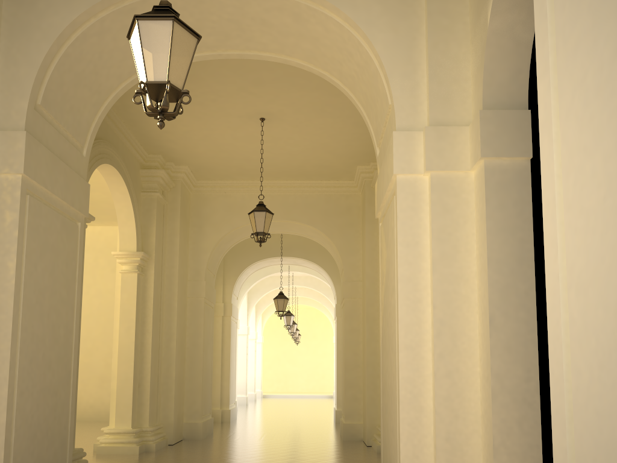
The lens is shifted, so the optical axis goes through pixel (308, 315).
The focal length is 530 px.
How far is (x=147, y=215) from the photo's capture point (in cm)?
1194

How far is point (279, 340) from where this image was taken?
4008 centimetres

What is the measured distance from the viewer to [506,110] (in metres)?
4.63

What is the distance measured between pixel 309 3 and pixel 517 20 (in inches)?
83.5

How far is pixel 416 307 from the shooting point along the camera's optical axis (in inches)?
193

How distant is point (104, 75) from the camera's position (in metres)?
6.14

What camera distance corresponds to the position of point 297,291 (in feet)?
102

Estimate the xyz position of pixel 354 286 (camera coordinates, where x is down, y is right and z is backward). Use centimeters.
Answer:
(-74, 118, -1348)

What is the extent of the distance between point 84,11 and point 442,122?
3.71m

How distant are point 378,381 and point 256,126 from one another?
6.19 metres

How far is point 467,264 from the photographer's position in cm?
484

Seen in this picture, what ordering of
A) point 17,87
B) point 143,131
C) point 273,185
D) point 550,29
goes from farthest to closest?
point 273,185 → point 143,131 → point 17,87 → point 550,29

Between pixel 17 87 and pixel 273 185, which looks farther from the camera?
pixel 273 185

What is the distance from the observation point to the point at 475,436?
4.68m

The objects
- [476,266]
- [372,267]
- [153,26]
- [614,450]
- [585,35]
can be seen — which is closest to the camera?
[614,450]

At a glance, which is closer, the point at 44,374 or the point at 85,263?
the point at 44,374

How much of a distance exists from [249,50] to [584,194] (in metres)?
6.00

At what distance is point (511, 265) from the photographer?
453 centimetres

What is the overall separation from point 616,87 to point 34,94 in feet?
17.9

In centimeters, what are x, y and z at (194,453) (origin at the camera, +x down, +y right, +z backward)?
(286, -238, -1101)

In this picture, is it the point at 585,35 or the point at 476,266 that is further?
the point at 476,266

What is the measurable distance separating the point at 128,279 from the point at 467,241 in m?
8.48

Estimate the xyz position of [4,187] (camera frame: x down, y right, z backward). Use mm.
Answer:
(-1227, -2916, -5062)
